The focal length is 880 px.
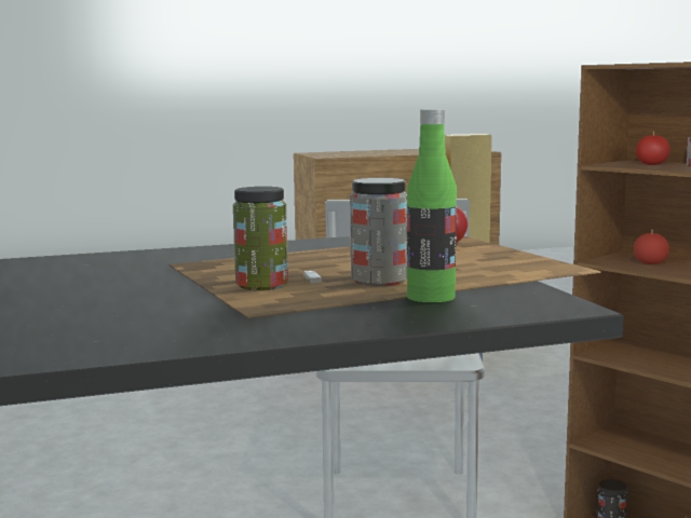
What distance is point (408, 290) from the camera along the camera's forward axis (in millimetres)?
1085

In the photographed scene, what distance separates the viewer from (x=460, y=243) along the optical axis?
146.5 centimetres

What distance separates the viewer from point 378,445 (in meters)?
2.93

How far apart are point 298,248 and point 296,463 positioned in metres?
1.51

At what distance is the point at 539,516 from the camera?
2.43 meters

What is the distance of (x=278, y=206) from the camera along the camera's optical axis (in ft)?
3.68

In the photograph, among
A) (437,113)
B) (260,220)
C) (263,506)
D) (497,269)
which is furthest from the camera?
(263,506)

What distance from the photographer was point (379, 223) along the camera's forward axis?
44.55 inches

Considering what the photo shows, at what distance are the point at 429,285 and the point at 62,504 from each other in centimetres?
186.6

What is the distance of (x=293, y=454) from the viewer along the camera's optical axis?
2.86 metres

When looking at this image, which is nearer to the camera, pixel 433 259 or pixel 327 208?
pixel 433 259

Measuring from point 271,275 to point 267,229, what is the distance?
6.1cm

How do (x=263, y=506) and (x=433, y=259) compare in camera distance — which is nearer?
(x=433, y=259)

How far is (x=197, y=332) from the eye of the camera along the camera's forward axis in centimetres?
95.1

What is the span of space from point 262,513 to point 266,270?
4.984ft

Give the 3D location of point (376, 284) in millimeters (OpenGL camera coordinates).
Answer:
(40, -33, -1150)

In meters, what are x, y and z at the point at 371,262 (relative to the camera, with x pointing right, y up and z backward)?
(0.035, -0.005, -1.143)

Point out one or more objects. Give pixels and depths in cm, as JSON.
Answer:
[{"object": "jar", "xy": [378, 231], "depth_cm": 113.4}, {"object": "bottle", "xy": [431, 216], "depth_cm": 104.6}]
